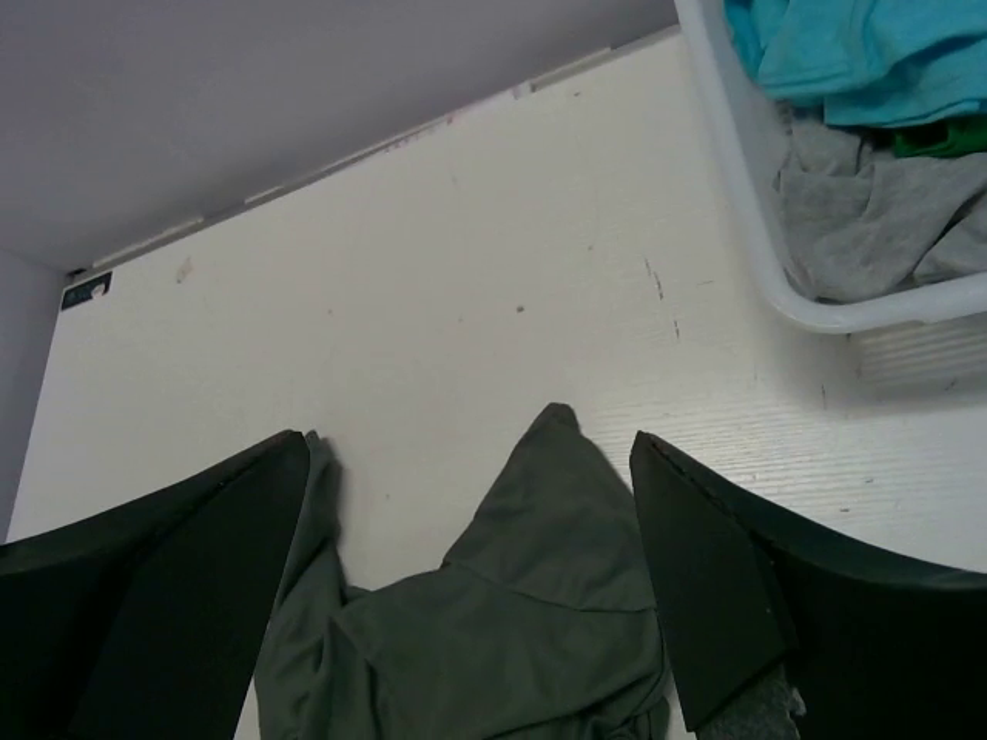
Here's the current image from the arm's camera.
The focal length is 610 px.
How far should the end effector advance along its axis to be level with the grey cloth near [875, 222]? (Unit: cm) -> 20.8
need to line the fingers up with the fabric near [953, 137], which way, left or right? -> right
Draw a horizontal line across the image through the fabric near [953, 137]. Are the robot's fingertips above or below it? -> below
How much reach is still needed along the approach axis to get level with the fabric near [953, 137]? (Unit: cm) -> 22.8
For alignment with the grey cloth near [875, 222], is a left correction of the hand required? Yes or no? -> no
